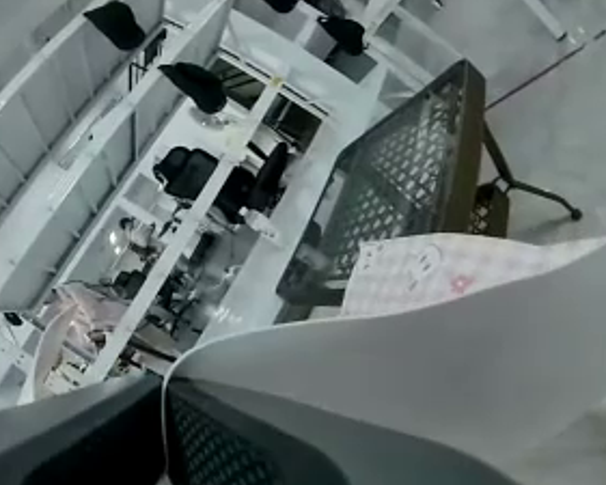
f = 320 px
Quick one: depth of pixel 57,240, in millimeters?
1046 millimeters
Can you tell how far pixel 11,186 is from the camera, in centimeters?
106.2 centimeters
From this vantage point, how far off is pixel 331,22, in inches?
55.0 inches
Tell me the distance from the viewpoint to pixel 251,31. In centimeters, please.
173.6 centimeters
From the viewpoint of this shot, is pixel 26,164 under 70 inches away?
yes
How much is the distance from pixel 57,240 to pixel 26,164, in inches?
17.8 inches
